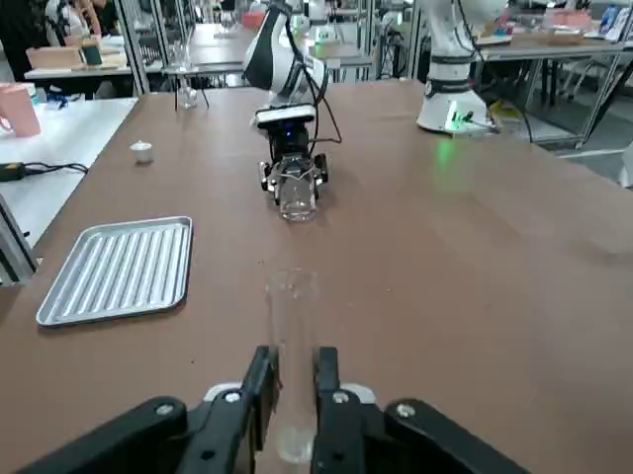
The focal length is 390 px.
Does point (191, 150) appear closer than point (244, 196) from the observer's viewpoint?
No

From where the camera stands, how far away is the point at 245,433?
0.330 ft

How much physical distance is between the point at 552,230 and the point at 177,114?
1197 millimetres

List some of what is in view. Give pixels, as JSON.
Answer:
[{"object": "clear test tube", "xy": [293, 346]}, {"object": "distant beaker", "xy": [297, 194]}]

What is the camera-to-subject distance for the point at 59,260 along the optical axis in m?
0.642

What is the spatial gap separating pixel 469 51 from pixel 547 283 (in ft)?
2.422

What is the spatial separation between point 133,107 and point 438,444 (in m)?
1.620

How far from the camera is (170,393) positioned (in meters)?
0.434

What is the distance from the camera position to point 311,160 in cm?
76.3

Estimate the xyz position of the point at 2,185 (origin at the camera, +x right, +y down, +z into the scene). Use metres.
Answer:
(-0.746, -0.136, 0.899)

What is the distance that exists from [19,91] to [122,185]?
62.4cm

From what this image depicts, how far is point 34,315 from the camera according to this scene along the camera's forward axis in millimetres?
537

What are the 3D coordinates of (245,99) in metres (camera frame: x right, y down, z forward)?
(-0.280, -0.556, 1.483)

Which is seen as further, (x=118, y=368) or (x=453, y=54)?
(x=453, y=54)

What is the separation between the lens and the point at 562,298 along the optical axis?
552mm

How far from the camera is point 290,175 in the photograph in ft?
2.416

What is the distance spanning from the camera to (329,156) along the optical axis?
1001 millimetres

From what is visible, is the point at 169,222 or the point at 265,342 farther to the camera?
the point at 169,222
